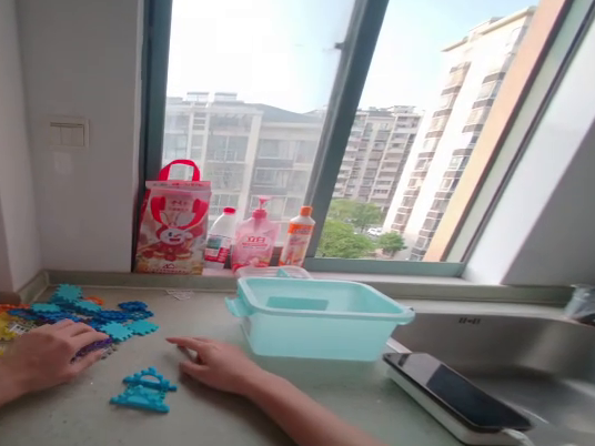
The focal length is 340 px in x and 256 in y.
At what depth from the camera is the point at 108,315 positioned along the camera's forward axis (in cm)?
54.8

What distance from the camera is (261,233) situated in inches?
34.82

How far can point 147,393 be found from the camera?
1.105ft

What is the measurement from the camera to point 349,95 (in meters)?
0.923

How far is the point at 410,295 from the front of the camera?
1175mm

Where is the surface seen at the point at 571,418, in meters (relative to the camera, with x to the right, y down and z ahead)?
(0.514, 0.519, 0.849)

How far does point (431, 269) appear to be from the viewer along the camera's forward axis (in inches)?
48.12

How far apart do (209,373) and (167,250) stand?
0.433 m

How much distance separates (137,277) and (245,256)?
0.283 m

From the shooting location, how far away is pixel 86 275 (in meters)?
0.716

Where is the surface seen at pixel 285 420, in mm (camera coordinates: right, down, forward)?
(-4, 276, 350)

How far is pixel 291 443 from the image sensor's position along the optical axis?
35.1 cm

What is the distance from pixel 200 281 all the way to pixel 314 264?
0.515m

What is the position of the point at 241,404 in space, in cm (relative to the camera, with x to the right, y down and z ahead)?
(-5.7, 29.6, 39.4)

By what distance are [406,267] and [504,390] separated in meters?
0.463

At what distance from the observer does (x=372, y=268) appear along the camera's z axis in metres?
1.235
